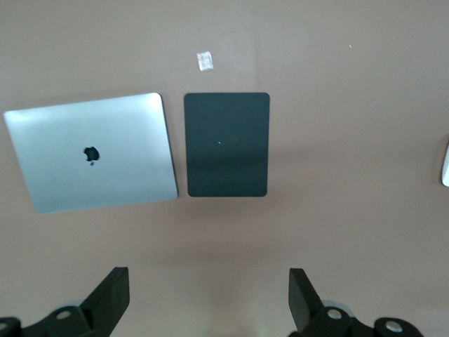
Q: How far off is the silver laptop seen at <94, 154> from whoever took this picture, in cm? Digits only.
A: 53.6
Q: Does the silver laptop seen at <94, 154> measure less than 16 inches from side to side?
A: yes
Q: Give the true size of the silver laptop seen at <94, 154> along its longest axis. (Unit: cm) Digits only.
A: 30.8
